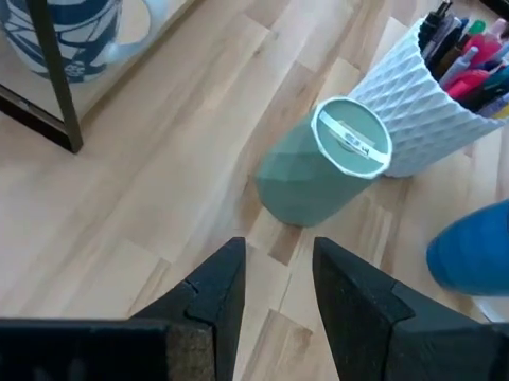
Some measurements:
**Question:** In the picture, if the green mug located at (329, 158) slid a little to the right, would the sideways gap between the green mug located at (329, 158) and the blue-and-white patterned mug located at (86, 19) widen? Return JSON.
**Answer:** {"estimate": "yes"}

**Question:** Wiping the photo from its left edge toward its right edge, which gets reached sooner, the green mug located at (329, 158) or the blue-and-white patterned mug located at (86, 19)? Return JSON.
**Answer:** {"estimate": "the blue-and-white patterned mug"}

